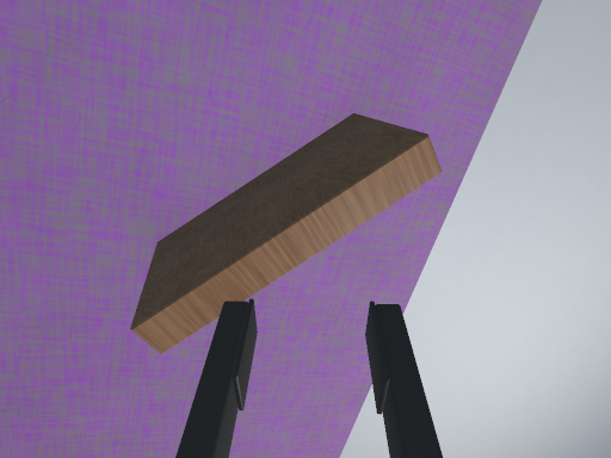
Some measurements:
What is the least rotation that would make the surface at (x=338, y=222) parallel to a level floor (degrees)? 0
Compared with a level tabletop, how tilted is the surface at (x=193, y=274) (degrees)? 90
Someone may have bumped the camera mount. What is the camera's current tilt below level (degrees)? 62
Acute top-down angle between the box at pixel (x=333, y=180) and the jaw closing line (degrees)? 31
